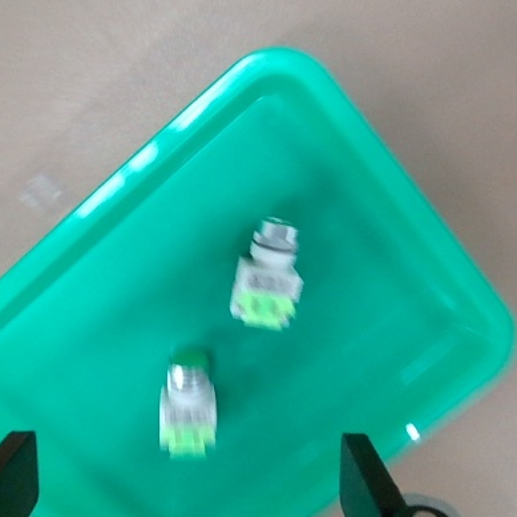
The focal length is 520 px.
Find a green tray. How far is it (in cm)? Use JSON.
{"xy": [400, 331], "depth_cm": 36.9}
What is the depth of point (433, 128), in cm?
33.4
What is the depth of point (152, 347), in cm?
36.2
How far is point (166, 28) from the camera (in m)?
0.308
